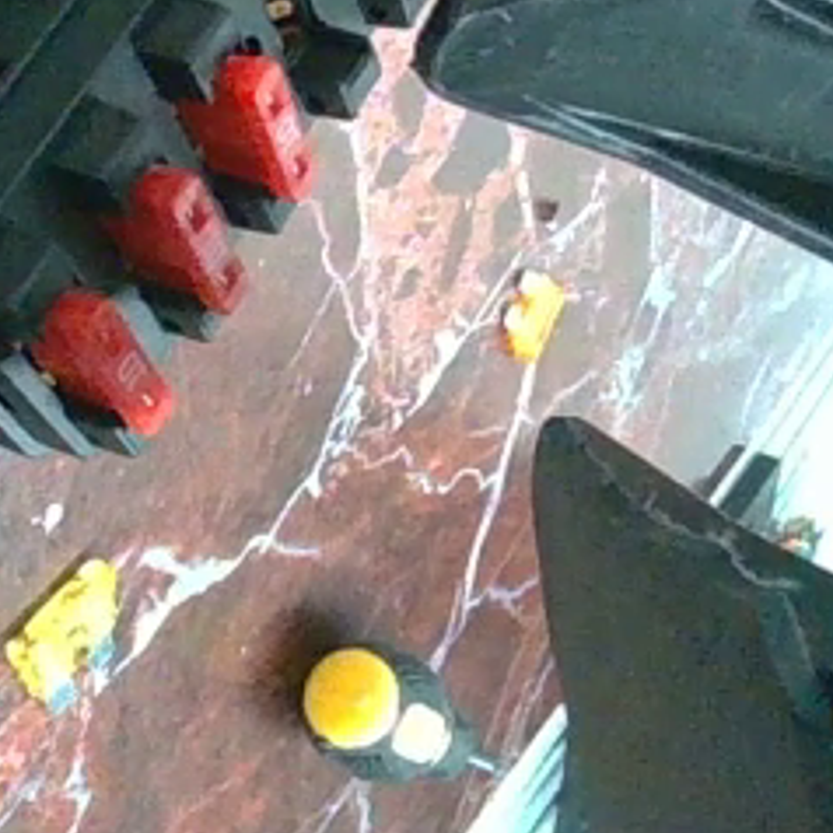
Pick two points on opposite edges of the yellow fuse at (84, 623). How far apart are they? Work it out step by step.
Real span ≈ 1.9 cm
Opposite edges: (26, 682), (117, 591)
Span in pixels = √((117 - 26)² + (682 - 591)²) = 129 px
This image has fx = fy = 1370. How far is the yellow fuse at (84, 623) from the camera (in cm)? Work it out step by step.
Depth = focal length × real span / span in pixels = 1370 × 1.9 / 129 = 20.2 cm
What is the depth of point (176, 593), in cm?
22.1
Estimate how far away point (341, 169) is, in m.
0.227
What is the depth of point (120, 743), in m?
0.220
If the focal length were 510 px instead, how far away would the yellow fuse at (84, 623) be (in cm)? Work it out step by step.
Depth = focal length × real span / span in pixels = 510 × 1.9 / 129 = 7.5 cm
